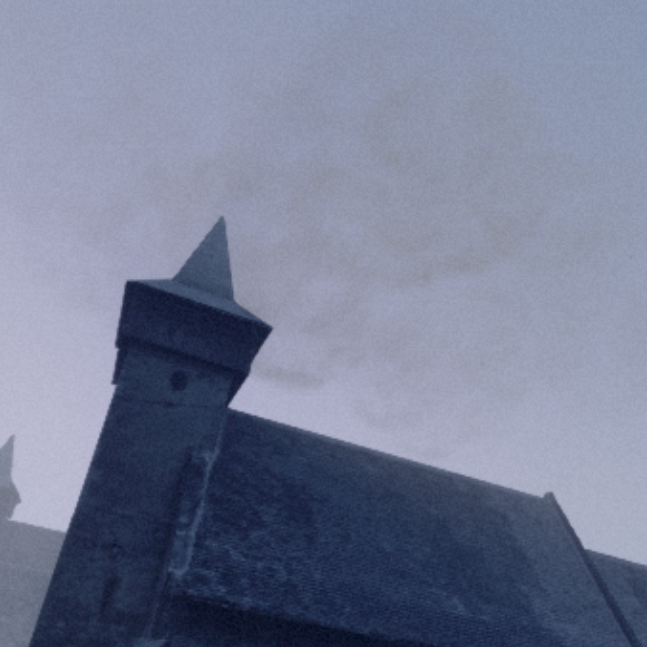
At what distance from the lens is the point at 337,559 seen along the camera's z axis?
592 inches

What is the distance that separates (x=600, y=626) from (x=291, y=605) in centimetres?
976

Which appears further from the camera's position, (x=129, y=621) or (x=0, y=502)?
(x=0, y=502)

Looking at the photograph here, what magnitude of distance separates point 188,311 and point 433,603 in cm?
1072

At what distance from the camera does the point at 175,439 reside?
653 inches

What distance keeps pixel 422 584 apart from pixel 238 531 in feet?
16.7

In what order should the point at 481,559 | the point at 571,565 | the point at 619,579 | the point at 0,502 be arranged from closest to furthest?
1. the point at 481,559
2. the point at 571,565
3. the point at 619,579
4. the point at 0,502

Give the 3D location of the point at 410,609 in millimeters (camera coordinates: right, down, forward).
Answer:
(2173, 7190, 14418)

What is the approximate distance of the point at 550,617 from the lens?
16202 mm

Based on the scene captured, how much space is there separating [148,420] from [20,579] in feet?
87.0

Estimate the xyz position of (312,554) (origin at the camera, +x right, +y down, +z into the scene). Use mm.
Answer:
(-272, 5932, 14877)

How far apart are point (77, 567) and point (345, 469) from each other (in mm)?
8268

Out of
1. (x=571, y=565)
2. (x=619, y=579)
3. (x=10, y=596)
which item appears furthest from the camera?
(x=10, y=596)

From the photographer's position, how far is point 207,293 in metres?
19.8

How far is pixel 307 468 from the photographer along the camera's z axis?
18.1 m

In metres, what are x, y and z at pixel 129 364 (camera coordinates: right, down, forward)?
(-5.48, 1.28, 17.17)

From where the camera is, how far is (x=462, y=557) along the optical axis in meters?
17.1

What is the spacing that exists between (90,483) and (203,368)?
15.0ft

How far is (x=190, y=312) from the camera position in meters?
18.4

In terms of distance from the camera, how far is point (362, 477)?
740 inches

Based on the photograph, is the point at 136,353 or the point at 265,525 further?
the point at 136,353

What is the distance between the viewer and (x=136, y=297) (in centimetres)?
1793

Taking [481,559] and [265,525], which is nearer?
[265,525]
